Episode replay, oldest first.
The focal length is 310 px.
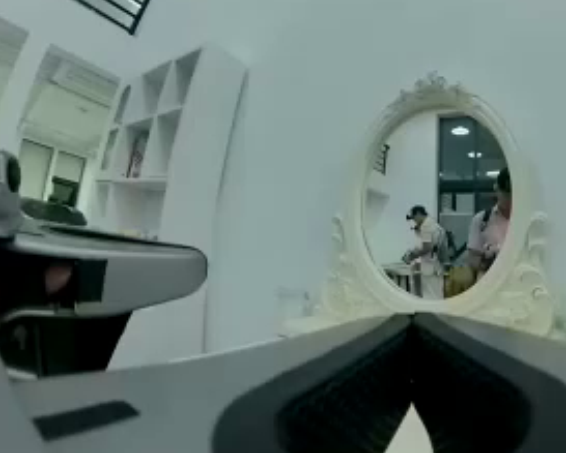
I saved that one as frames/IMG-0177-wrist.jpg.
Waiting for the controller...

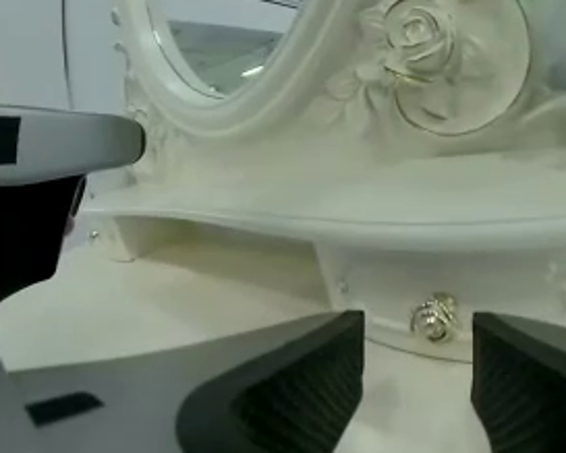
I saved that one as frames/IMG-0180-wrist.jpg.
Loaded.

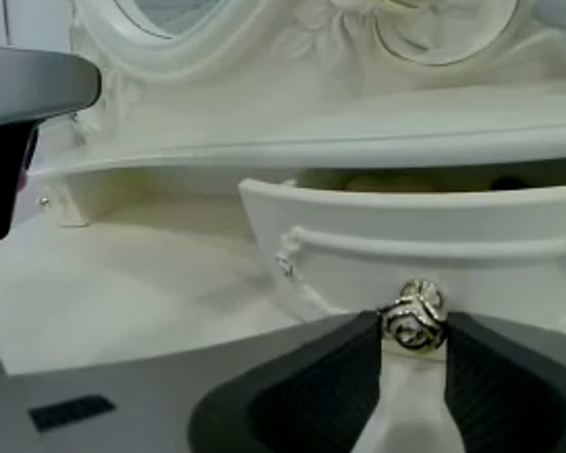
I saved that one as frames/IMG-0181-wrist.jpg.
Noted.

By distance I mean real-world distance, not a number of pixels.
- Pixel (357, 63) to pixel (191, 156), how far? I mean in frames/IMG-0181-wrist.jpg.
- 14.5 centimetres
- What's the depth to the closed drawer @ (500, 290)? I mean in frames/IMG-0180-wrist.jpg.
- 11.8 centimetres
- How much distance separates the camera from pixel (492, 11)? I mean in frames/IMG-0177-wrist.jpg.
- 69.3 centimetres
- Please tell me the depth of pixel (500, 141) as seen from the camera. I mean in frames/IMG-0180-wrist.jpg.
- 18.0 centimetres
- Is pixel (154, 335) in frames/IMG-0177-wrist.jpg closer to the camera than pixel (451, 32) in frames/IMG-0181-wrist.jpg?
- nope
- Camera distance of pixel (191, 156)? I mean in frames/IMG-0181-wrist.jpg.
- 19.1 centimetres
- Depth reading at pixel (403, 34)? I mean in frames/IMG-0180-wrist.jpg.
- 18.5 centimetres
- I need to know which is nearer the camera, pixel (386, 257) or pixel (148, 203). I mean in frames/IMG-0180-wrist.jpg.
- pixel (386, 257)
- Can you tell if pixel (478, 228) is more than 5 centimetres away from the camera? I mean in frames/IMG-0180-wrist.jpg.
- yep
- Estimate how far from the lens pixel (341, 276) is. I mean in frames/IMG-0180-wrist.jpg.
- 18.2 centimetres
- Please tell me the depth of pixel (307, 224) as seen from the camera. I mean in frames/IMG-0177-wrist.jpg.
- 109.8 centimetres
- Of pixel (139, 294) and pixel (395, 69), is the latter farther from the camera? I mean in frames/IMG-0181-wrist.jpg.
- nope
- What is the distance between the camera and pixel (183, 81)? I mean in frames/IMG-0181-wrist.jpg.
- 34.1 centimetres
